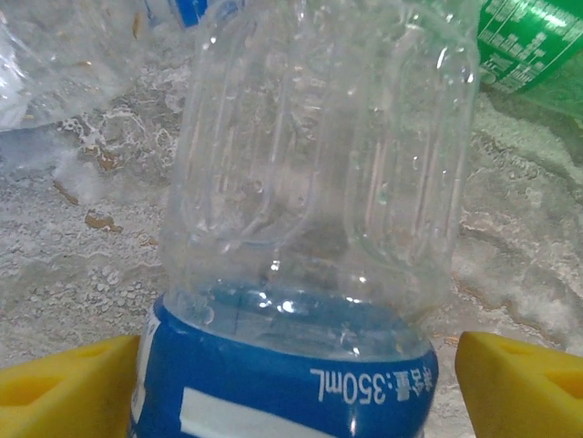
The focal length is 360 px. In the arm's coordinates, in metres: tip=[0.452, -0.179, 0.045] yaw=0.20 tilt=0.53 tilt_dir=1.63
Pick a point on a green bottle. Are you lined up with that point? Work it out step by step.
Green bottle: at (529, 38)
Spot straight below the gripper: (300, 354)
Gap right in the image: about 0.052 m
Gap up in the image: about 0.075 m
Image right, in the arm's axes = (cos(yaw), sin(yaw)) = (cos(0.20), sin(0.20)) = (0.980, 0.199)
Image up, in the arm's axes = (-sin(yaw), cos(yaw)) = (-0.199, 0.980)
Move = gap right * image right + gap up * image up = 0.052 * (0.980, 0.199) + 0.075 * (-0.199, 0.980) = (0.036, 0.084) m
New position = tip + move = (0.452, -0.179) + (0.036, 0.084) = (0.488, -0.095) m
Distance to move = sqrt(0.036^2 + 0.084^2) = 0.091 m
Lined up (within 0.02 m)? 0.091 >= 0.02, so no
